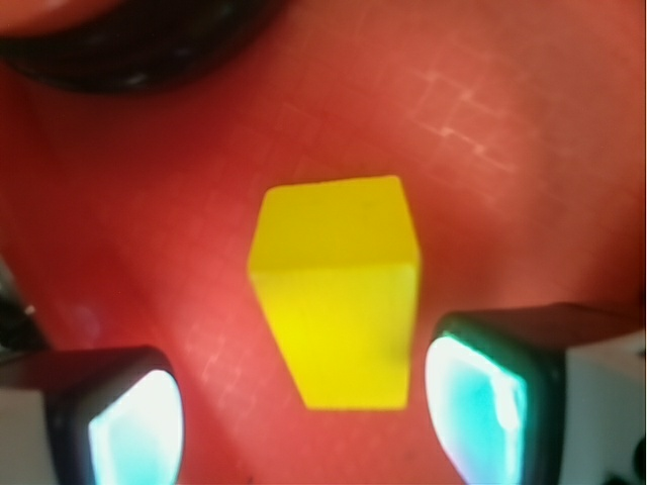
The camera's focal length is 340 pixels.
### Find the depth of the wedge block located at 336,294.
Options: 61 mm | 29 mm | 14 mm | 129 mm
61 mm

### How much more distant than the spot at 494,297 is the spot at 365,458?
20 mm

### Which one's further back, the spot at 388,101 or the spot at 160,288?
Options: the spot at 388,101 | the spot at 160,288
the spot at 160,288

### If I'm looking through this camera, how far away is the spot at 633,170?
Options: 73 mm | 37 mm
73 mm

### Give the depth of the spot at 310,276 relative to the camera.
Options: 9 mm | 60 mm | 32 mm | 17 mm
60 mm

